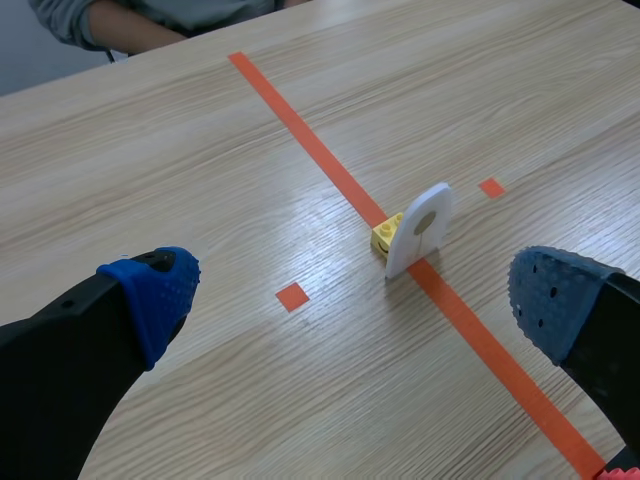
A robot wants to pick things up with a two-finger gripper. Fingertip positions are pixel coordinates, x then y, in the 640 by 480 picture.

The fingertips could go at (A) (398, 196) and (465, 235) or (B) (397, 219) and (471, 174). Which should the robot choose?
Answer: A

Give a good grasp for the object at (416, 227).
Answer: [[377, 238], [462, 208]]

